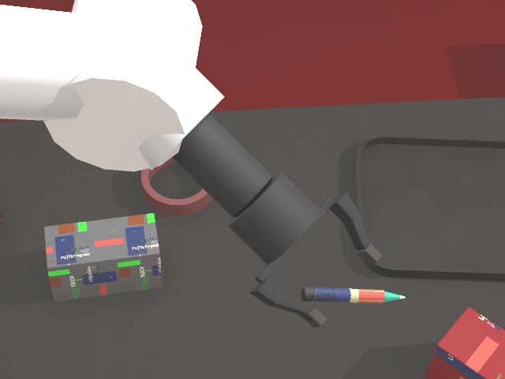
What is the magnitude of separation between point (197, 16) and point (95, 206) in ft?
1.747

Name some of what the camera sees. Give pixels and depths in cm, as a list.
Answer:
- marker (347,295): 87.7 cm

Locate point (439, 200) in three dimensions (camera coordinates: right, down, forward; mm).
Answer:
(242, 15, 1387)

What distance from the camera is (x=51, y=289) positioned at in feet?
4.122

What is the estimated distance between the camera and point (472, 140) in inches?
56.44

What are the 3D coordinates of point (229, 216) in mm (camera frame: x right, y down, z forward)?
(-30, 35, 1364)

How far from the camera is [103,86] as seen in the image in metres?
0.793

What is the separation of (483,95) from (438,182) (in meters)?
1.030

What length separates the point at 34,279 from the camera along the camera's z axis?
4.258 ft

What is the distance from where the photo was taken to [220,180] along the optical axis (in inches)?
33.51

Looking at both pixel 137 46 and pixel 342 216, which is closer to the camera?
pixel 137 46

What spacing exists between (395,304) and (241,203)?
49.2 centimetres

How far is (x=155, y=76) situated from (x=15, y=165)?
648mm

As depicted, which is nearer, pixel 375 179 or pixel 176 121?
pixel 176 121

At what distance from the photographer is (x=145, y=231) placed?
1.255m

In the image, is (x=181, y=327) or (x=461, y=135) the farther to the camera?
(x=461, y=135)

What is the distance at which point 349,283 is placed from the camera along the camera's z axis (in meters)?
1.310

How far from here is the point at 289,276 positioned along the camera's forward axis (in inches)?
51.66
